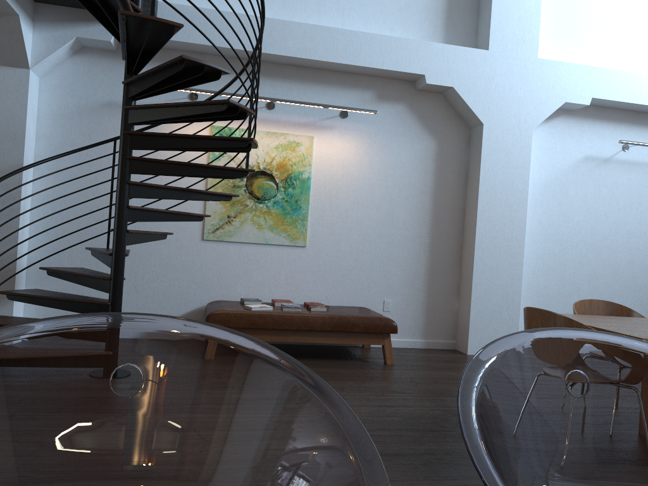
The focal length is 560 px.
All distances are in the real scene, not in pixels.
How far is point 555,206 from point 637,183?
116cm

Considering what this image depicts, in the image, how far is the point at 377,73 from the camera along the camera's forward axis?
19.9ft

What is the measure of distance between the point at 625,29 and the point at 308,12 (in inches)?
155

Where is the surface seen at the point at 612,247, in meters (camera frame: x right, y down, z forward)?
(3.52, 0.05, 6.86)

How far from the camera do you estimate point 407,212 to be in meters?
6.32

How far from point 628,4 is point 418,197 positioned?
3.61 metres

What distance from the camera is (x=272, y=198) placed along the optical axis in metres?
6.00

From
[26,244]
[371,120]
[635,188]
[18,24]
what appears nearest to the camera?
[18,24]

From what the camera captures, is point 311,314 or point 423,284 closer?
point 311,314

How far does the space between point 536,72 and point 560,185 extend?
4.47ft

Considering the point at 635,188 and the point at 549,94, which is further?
the point at 635,188

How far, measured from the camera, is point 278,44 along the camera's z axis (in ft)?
18.7

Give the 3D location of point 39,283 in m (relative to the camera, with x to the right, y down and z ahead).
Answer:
(-2.82, 0.40, 5.56)

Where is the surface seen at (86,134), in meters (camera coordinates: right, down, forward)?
(-2.38, -1.09, 5.62)

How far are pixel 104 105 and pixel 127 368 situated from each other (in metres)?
2.72

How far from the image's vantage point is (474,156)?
6.31 metres

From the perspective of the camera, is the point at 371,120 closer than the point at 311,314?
No

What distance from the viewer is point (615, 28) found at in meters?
6.82

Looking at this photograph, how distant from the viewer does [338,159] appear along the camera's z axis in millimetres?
6145

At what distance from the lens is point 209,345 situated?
27.1 inches

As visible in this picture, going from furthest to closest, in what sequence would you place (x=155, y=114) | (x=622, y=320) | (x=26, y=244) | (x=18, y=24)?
(x=26, y=244)
(x=18, y=24)
(x=155, y=114)
(x=622, y=320)

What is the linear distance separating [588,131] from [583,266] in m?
1.62

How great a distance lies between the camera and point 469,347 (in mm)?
6171
